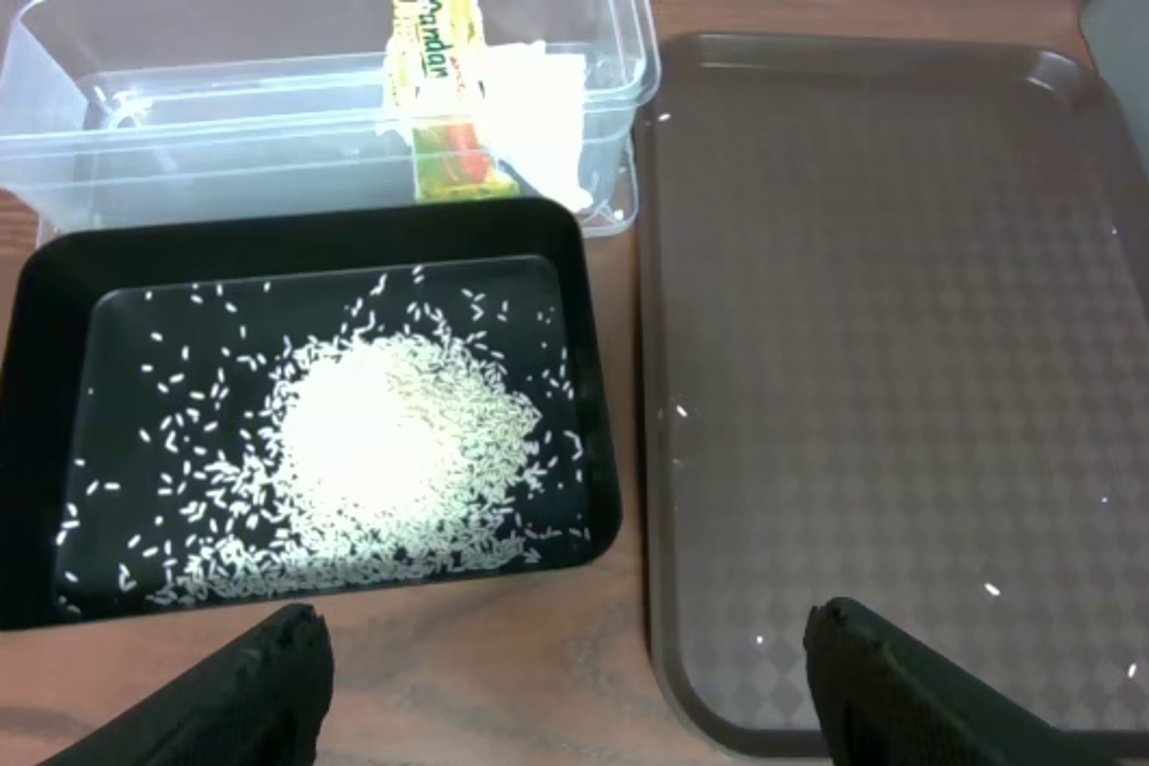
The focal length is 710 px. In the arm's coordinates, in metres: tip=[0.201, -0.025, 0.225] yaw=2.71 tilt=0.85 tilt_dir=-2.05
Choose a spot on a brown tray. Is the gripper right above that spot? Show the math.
Brown tray: pixel (944, 453)
Going straight down, the gripper lands at: (532, 670)
Offset right in the picture ≈ 0.202 m
Offset up in the picture ≈ 0.102 m
Picture right, in the arm's axes = (cos(yaw), sin(yaw)) = (cos(2.71), sin(2.71)) = (-0.908, 0.418)
Picture up, in the arm's axes = (-sin(yaw), cos(yaw)) = (-0.418, -0.908)
Move = offset right · picture right + offset up · picture up = 0.202 · (-0.908, 0.418) + 0.102 · (-0.418, -0.908) = (-0.226, -0.008) m
Target = tip + move = (0.201, -0.025) + (-0.226, -0.008) = (-0.025, -0.033) m
Distance to move = √((-0.226)² + (-0.008)²) = 0.226 m
Lined up (within 0.02 m)? 0.226 ≥ 0.02, so no
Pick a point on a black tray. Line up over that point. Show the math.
Black tray: pixel (291, 269)
Going straight down, the gripper lands at: (532, 670)
Offset right in the picture ≈ -0.134 m
Offset up in the picture ≈ 0.195 m
Picture right, in the arm's axes = (cos(yaw), sin(yaw)) = (cos(2.71), sin(2.71)) = (-0.908, 0.418)
Picture up, in the arm's axes = (-sin(yaw), cos(yaw)) = (-0.418, -0.908)
Move = offset right · picture right + offset up · picture up = -0.134 · (-0.908, 0.418) + 0.195 · (-0.418, -0.908) = (0.040, -0.233) m
Target = tip + move = (0.201, -0.025) + (0.040, -0.233) = (0.241, -0.258) m
Distance to move = √(0.040² + (-0.233)²) = 0.236 m
Lined up before moving (within 0.02 m)? 0.236 ≥ 0.02, so no
